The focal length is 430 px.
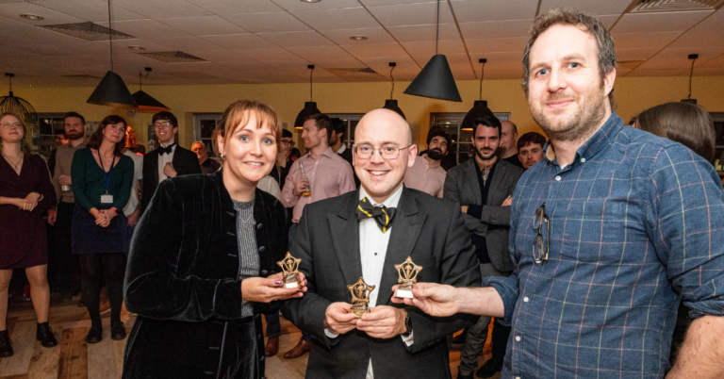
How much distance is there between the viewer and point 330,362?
5.00 ft

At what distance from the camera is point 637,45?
546cm

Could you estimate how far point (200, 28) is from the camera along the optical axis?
5098 mm

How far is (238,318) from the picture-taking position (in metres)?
1.61

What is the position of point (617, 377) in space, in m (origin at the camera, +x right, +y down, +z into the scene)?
(0.68, 0.50, 1.15)

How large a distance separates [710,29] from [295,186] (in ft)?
15.7

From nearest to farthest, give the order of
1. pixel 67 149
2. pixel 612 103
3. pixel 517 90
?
pixel 612 103 < pixel 67 149 < pixel 517 90

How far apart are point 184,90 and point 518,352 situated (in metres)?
10.2

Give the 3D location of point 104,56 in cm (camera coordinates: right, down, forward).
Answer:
(-403, -209, 675)

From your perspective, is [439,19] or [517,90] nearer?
[439,19]

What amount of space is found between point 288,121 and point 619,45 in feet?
21.0

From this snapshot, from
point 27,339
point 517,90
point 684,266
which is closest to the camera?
point 684,266

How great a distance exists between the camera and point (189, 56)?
266 inches

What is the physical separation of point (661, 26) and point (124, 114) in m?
10.8

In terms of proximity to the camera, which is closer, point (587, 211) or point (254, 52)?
point (587, 211)

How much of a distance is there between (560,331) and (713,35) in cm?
550

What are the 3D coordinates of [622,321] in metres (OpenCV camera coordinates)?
(0.69, 0.35, 1.14)

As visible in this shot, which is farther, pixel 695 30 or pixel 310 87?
pixel 310 87

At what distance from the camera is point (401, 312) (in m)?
1.43

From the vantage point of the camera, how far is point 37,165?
365cm

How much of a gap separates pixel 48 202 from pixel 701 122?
14.9ft

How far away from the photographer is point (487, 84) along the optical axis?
27.5 ft

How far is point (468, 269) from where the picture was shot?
5.20 feet
